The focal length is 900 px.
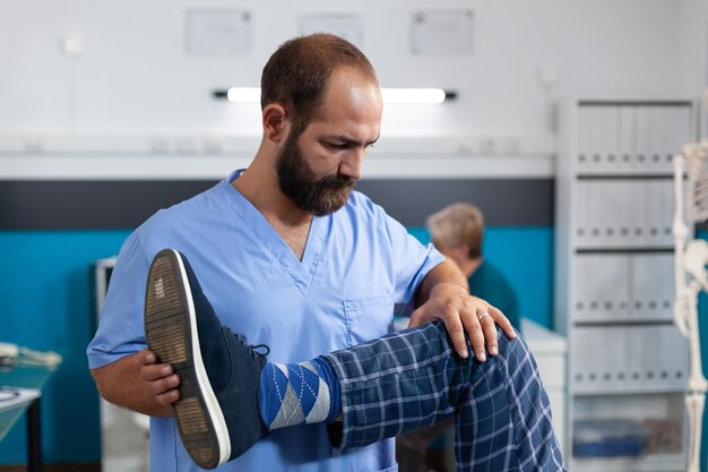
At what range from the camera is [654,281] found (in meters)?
3.85

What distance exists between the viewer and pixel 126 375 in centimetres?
140

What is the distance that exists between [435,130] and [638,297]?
44.5 inches

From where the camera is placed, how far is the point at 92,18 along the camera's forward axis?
377 centimetres

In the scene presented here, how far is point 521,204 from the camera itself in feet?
13.2

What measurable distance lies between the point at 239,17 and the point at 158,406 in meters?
2.72

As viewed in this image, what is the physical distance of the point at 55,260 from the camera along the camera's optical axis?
3.81 m

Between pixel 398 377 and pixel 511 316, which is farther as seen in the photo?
pixel 511 316

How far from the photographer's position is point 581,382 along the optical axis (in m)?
3.83

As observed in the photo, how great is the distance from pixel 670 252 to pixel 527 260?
61 cm

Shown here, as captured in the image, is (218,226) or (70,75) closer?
(218,226)

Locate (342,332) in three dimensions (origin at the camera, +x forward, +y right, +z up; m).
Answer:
(1.53, -0.02, -0.16)

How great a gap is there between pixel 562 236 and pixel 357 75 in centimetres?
264

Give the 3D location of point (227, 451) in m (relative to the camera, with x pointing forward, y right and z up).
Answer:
(1.31, -0.18, -0.31)

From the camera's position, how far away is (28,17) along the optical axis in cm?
374

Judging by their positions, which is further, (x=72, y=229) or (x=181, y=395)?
(x=72, y=229)

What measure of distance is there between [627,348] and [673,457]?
1.78 ft

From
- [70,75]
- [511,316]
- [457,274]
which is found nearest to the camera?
[457,274]

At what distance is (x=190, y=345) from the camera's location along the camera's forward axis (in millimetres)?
1281

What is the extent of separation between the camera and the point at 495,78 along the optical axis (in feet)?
13.1

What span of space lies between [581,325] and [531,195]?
2.04 ft

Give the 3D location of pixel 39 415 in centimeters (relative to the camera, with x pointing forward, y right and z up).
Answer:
(291, -102, -58)

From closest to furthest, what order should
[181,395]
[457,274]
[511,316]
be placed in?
1. [181,395]
2. [457,274]
3. [511,316]
